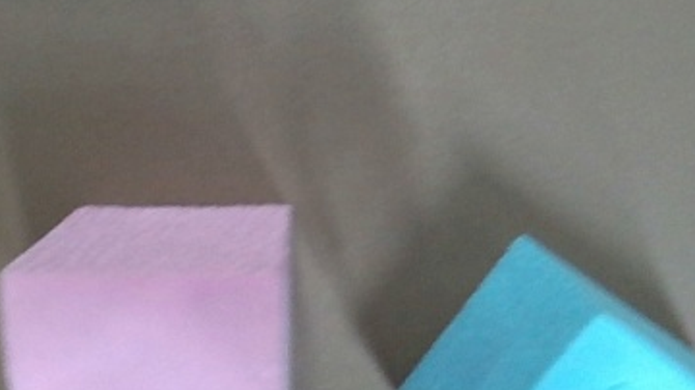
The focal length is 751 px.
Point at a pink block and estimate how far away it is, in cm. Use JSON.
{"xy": [149, 371], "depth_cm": 15.7}
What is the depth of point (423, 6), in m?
0.197
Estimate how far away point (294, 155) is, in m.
0.206
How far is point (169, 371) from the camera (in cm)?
15.7
